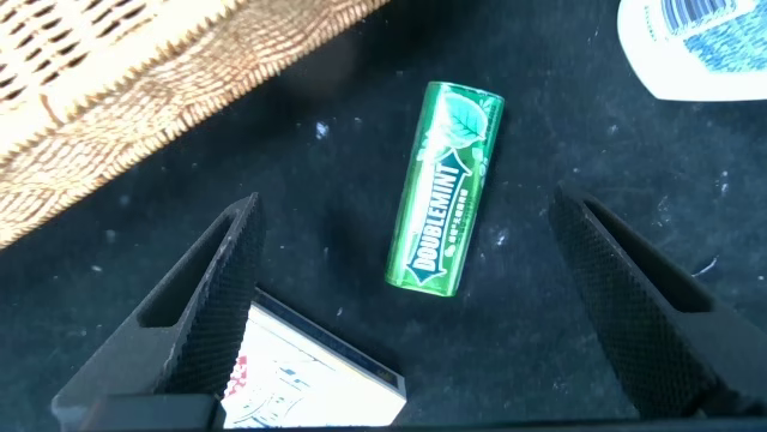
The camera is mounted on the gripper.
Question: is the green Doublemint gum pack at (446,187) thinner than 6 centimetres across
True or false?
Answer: True

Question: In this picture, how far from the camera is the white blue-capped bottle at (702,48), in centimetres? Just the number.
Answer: 12.8

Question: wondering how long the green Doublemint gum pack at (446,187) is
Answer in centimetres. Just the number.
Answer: 8.0

